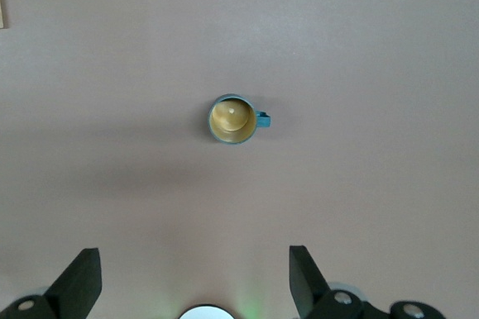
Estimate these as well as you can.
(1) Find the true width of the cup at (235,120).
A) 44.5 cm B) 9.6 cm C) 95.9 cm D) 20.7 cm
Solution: B) 9.6 cm
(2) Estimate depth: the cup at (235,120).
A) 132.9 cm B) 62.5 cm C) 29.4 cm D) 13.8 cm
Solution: B) 62.5 cm
